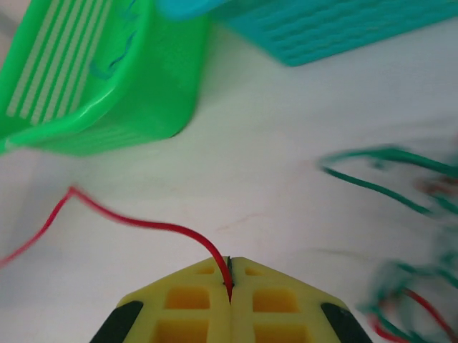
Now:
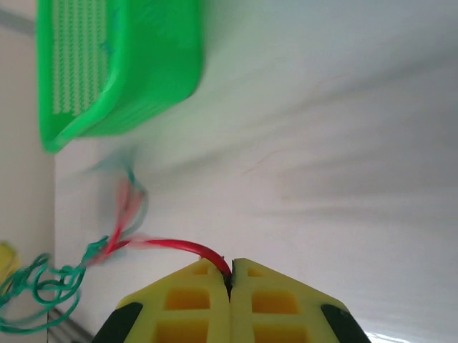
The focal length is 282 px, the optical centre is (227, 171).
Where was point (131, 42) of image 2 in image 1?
[139, 64]
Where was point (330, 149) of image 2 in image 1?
[318, 221]
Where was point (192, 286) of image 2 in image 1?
on the gripper
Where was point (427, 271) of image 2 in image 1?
out of view
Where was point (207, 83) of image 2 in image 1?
[195, 128]
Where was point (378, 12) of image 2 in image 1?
[379, 107]
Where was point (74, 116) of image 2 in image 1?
[31, 125]
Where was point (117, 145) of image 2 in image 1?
[69, 168]
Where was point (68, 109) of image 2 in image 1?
[26, 115]
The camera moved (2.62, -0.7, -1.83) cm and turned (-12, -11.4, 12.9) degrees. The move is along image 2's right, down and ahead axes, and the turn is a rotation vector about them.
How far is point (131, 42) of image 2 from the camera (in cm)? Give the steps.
Same point in image 1: (139, 64)
Lens distortion: small
With the camera's turn undone = (139, 64) rotated by (12, 11.4, -12.9) degrees = (163, 16)
Disparity in x = 163 - 131 = 32 px
Pixels from centre = 163 - 227 = -64 px
Depth = (focal length × move right - pixels from centre × move ahead) / disparity = (282 × 2.62 - (-64) × (-1.83)) / 32 = (738.84 - 117.12) / 32 = 621.72 / 32 = 19.4 cm
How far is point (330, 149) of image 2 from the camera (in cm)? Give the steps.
Same point in image 1: (318, 221)
Lens distortion: small
With the camera's turn undone = (318, 221) rotated by (12, 11.4, -12.9) degrees = (387, 134)
Disparity in x = 387 - 330 = 57 px
Pixels from centre = 387 - 227 = 160 px
Depth = (focal length × move right - pixels from centre × move ahead) / disparity = (282 × 2.62 - 160 × (-1.83)) / 57 = (738.84 - (-292.8)) / 57 = 1031.64 / 57 = 18.1 cm
